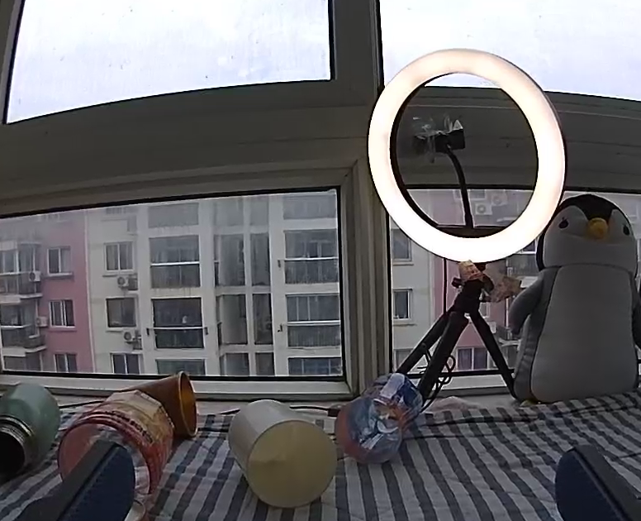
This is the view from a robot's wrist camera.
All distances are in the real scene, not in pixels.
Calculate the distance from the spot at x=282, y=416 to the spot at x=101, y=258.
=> 20.8 inches
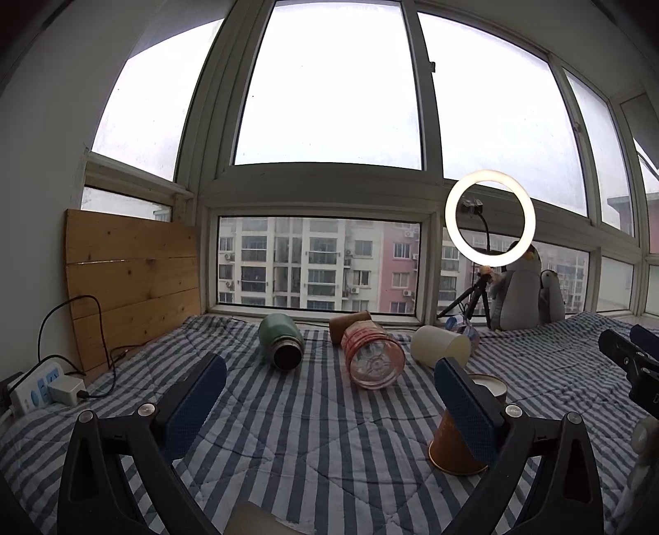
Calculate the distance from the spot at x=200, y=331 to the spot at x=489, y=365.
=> 23.9 inches
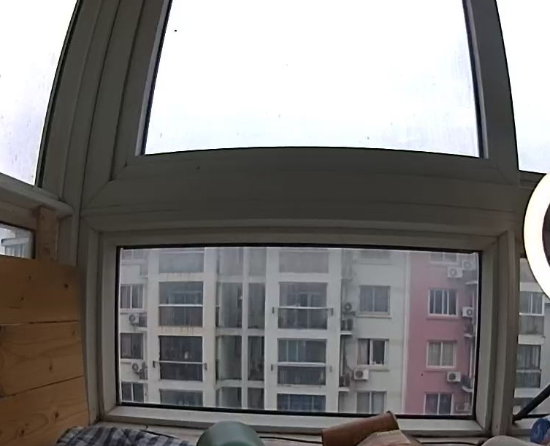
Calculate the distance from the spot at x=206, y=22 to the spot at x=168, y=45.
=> 3.2 inches
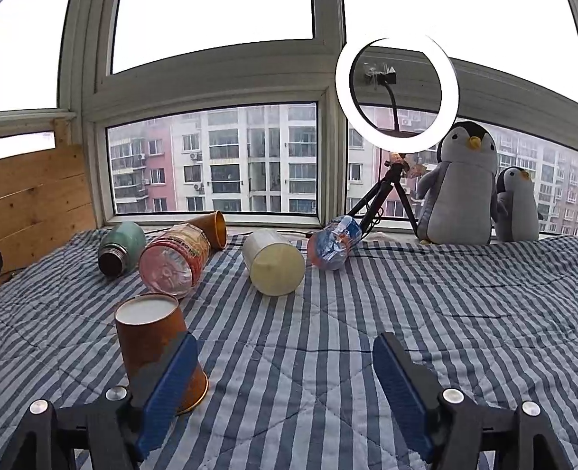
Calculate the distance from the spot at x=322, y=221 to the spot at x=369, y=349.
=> 17.7 inches
